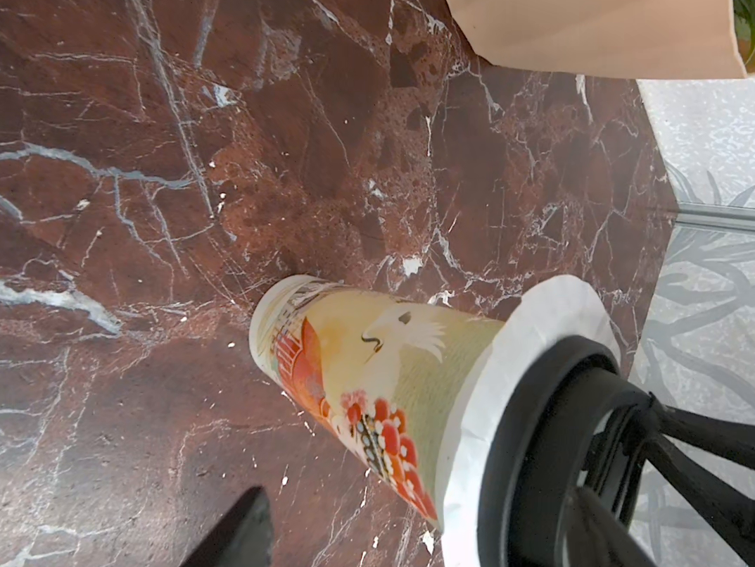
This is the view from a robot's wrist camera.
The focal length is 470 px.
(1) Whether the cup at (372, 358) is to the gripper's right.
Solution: nope
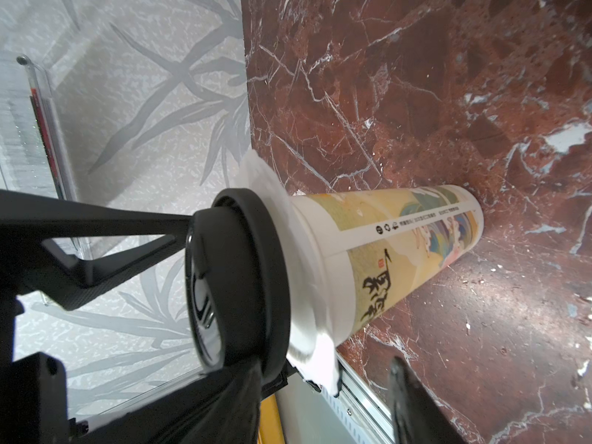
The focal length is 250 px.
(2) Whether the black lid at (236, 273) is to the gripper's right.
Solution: nope
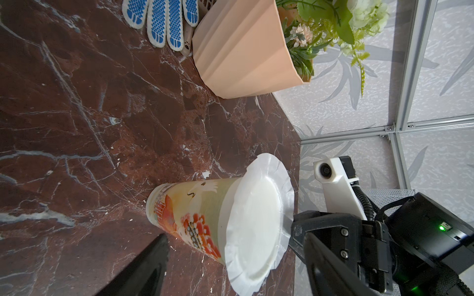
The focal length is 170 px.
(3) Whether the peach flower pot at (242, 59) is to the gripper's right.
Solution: yep
